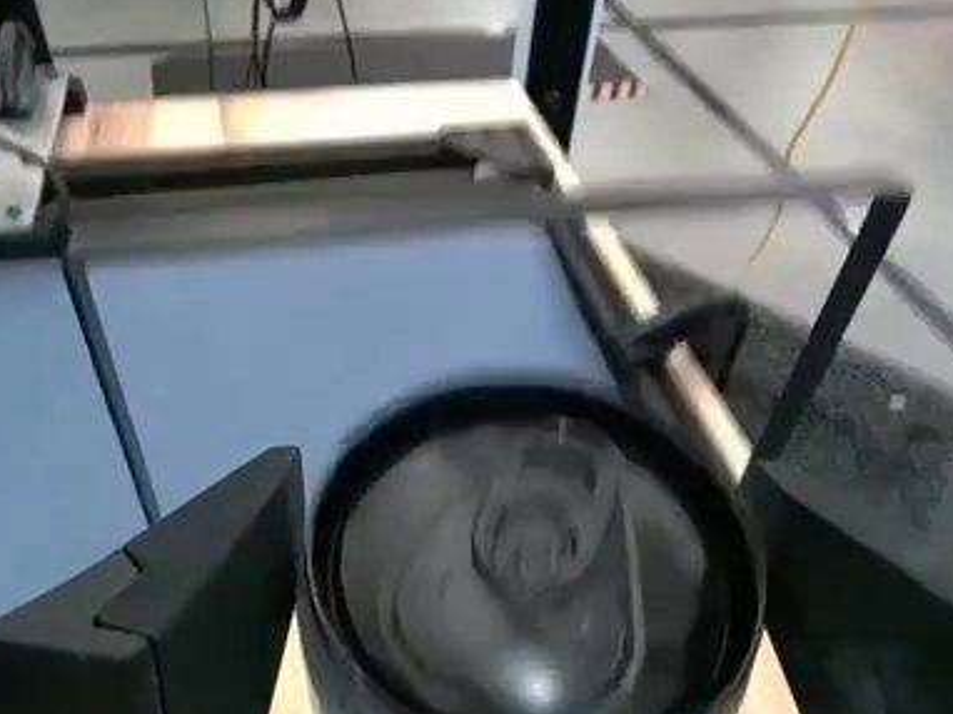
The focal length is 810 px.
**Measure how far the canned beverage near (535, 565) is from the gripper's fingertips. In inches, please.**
Around 0.8 inches.

